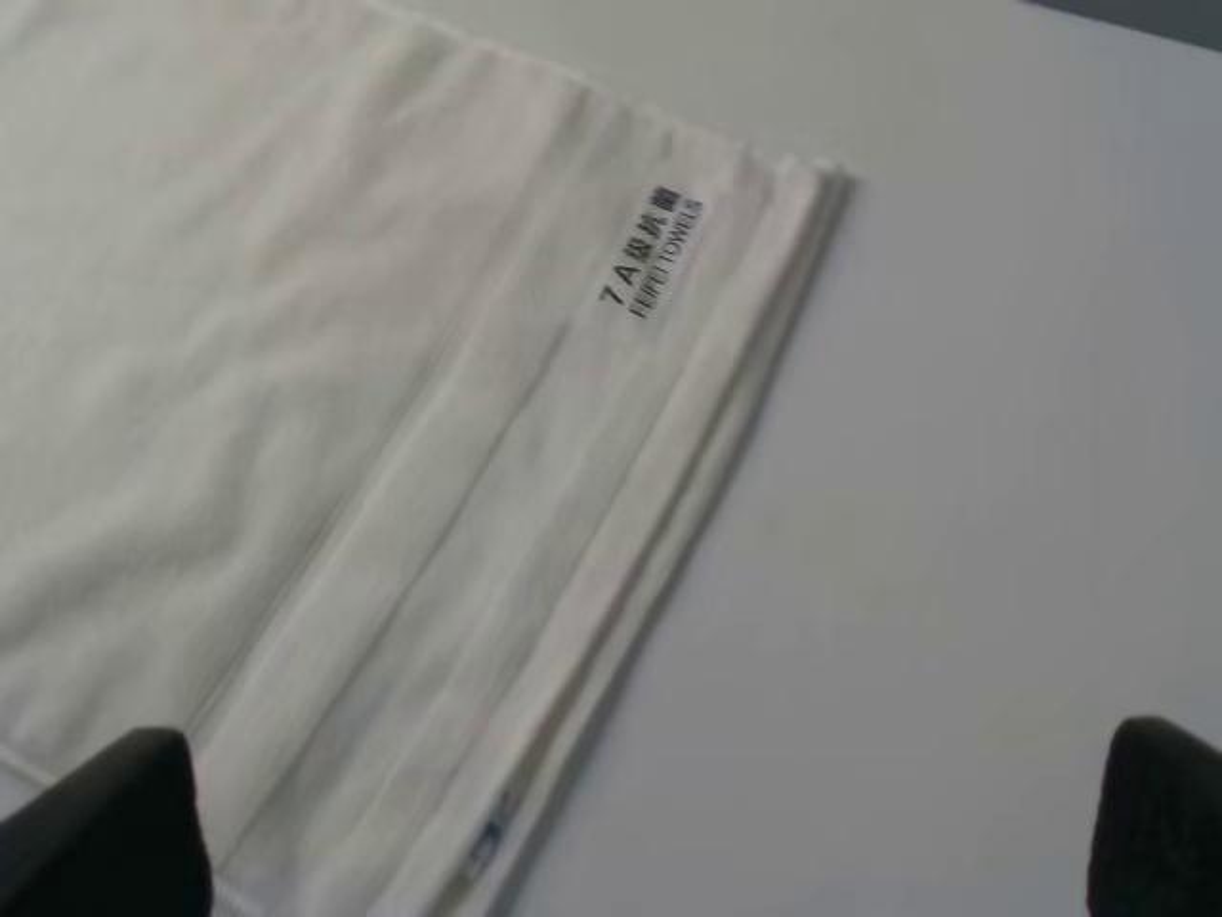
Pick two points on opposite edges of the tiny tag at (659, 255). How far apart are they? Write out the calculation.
True span ≈ 2.7 cm
Opposite edges: (625, 238), (685, 268)
Span in the image = √((685 - 625)² + (268 - 238)²) = 67 px
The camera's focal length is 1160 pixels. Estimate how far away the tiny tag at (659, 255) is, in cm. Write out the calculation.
Distance from the camera = focal length · true span / span in the image = 1160 · 2.7 / 67 = 46.7 cm
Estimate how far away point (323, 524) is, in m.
0.415
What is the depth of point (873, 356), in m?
0.430
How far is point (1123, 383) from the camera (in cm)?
42.2
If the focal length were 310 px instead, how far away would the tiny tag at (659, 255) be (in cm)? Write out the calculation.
Distance from the camera = focal length · true span / span in the image = 310 · 2.7 / 67 = 12.5 cm
